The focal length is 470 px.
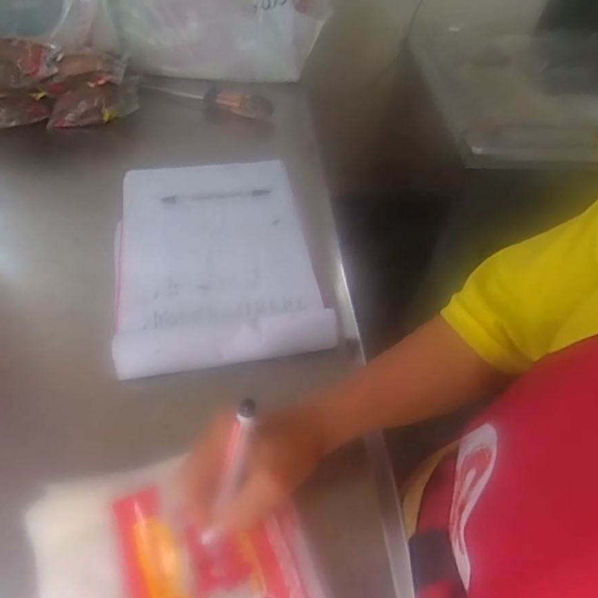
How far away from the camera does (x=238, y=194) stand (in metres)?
0.61

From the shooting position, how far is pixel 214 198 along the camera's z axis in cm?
60.9

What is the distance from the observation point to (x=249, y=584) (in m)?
0.33

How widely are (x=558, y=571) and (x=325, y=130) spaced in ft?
4.27

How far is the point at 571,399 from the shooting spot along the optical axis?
0.24 m

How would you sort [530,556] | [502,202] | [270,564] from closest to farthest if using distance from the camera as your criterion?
[530,556]
[270,564]
[502,202]

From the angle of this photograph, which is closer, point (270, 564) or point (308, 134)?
point (270, 564)

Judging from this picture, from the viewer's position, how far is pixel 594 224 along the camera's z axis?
29.3cm

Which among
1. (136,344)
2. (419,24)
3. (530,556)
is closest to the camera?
(530,556)

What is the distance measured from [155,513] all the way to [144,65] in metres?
0.75

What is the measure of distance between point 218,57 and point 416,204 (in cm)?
95.0

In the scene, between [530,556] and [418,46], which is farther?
[418,46]

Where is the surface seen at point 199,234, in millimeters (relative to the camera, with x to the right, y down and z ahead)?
(-120, -79, 565)

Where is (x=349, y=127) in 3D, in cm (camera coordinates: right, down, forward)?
(14.3, -49.1, 134.5)

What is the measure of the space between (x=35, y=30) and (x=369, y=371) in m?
0.81

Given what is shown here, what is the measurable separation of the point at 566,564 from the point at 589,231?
8.12 inches

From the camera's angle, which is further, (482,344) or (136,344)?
(136,344)

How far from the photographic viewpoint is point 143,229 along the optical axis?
564 millimetres

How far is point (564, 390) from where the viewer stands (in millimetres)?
251

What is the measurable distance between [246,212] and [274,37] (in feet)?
1.17

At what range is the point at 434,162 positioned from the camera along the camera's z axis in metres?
1.49

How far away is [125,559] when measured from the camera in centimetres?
32.7

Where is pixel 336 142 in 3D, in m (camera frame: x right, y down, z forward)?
(0.109, -0.459, 1.377)
